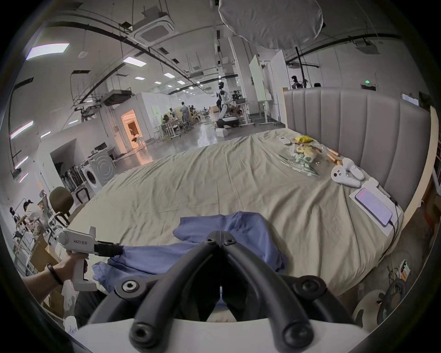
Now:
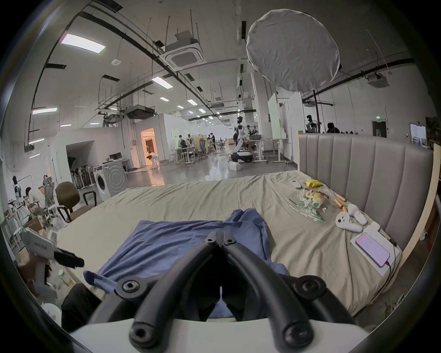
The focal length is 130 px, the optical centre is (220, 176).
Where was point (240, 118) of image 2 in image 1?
[222, 83]
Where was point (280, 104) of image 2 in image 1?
[263, 66]
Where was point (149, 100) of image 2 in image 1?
[124, 82]
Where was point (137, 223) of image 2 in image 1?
[127, 206]
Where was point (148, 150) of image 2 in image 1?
[132, 133]
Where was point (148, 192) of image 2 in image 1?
[136, 172]
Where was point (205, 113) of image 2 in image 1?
[185, 84]
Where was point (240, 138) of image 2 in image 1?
[223, 104]
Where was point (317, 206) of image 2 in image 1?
[309, 160]
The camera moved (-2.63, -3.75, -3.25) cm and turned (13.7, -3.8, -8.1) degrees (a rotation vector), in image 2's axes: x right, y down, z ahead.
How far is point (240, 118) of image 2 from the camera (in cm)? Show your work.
In image 1: (222, 83)
Lens distortion: too large to triangulate
Estimated depth ≈ 393.7 cm
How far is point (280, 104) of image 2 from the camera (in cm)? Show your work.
In image 1: (263, 66)
Lens distortion: too large to triangulate
Estimated depth ≈ 351.1 cm
